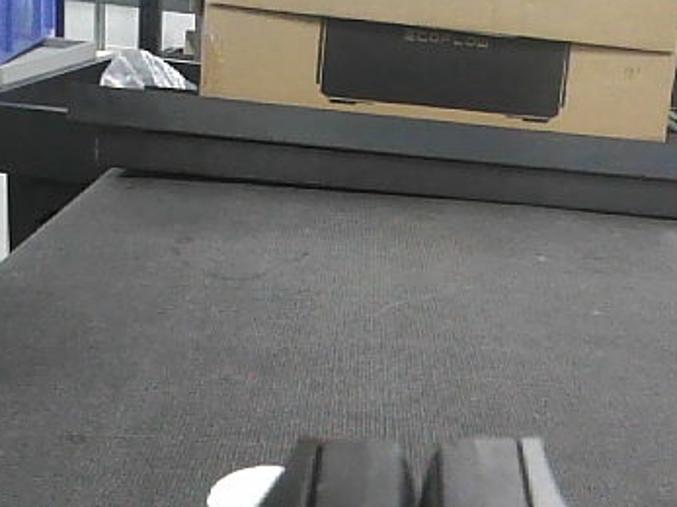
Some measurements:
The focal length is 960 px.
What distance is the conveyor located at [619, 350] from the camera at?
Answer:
58.5 centimeters.
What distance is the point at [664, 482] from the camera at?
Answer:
43.8 centimeters.
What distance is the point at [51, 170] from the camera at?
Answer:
101.9 centimeters.
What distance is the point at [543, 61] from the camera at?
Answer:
89.6 centimeters.
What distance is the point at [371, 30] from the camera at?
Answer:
89.0 centimeters.
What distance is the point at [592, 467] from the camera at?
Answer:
44.7 centimeters.
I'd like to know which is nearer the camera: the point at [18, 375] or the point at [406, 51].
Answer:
The point at [18, 375].
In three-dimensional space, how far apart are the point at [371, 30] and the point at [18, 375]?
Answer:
50.8 centimeters.
